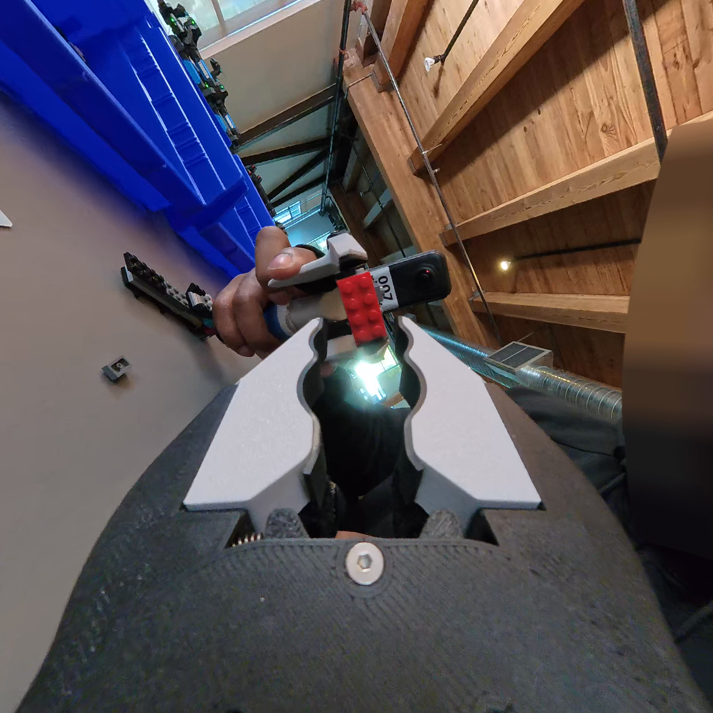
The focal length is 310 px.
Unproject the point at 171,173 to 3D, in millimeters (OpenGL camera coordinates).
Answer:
(-168, 169, -290)

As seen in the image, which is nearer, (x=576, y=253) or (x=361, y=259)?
(x=361, y=259)

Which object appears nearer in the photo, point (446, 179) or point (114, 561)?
point (114, 561)

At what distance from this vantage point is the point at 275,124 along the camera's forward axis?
189.10 inches

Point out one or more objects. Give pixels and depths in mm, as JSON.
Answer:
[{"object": "red studded plate", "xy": [361, 308], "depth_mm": 150}]

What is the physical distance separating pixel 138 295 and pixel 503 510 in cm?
25.7

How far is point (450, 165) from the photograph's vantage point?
4.30 meters

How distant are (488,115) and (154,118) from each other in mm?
4064

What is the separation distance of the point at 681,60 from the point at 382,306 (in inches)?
114.80

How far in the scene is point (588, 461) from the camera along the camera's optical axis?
1.007 ft

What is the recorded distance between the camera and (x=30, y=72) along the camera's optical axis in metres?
0.20

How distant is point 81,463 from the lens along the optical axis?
126mm

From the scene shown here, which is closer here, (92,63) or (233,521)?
(233,521)

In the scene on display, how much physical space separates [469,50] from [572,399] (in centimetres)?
357.1

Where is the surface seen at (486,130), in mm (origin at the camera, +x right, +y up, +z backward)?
(1452, 2502, -3395)

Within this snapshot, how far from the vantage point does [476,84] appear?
2.84 metres

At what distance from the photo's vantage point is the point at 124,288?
217 mm

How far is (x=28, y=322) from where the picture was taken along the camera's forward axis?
137 millimetres
